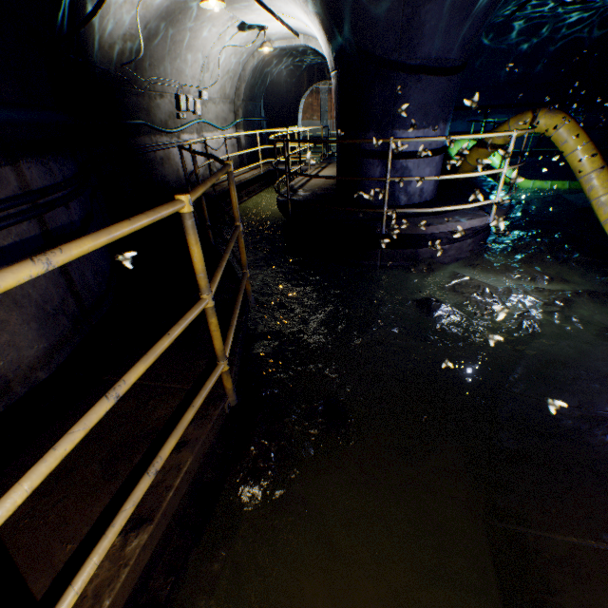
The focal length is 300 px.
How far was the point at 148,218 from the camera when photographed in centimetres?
114

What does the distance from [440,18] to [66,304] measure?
593cm

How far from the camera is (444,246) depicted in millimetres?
5258

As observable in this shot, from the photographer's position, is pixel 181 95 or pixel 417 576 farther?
pixel 181 95

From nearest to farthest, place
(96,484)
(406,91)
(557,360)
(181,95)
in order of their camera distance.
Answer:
(96,484) → (557,360) → (406,91) → (181,95)

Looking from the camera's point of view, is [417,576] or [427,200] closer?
[417,576]

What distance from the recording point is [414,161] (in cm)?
558

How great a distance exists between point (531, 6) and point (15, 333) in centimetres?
1248

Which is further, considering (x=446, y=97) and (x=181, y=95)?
(x=181, y=95)

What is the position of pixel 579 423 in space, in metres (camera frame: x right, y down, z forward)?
(2.34, 1.02, 2.59)

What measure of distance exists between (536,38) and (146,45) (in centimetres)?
1150

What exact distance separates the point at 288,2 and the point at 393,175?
13.3 ft

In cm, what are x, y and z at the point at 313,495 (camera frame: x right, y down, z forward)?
(8, 149, 237)

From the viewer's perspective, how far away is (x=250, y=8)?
6949 millimetres

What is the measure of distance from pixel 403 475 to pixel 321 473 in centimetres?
66

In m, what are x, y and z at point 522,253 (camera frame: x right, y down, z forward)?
(3.92, -0.91, 5.46)

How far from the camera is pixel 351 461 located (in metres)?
2.59

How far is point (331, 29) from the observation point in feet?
16.4

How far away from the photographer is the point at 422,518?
7.22 feet

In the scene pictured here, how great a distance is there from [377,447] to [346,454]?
0.94 ft

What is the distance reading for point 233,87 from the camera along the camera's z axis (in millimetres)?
10828

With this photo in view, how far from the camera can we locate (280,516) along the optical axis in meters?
2.25

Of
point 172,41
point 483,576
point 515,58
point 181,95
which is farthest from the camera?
point 515,58
